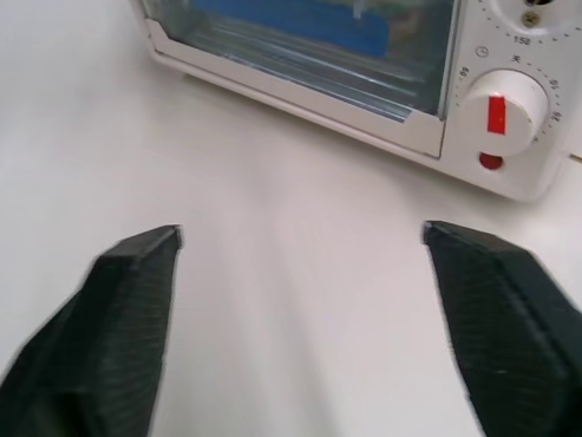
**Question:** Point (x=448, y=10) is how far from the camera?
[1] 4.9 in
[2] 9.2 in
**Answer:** 2

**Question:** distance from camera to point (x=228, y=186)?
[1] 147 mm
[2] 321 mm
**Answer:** 2

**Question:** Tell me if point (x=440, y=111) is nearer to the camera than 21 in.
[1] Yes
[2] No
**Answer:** 1

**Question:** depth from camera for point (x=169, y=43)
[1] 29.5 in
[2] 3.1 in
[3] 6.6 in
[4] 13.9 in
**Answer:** 4

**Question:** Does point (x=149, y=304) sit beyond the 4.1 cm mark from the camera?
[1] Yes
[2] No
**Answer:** 1

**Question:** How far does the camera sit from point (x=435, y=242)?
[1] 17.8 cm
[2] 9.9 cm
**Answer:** 2

